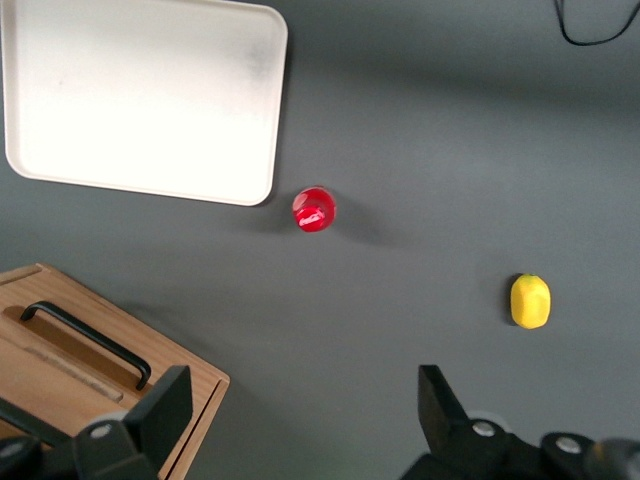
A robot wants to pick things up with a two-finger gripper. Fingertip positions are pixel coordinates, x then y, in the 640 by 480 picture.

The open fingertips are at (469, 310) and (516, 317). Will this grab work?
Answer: No

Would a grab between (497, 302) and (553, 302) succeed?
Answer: Yes

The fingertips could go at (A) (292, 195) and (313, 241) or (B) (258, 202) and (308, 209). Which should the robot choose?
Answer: A

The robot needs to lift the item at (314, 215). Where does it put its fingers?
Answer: [[287, 202], [335, 214]]

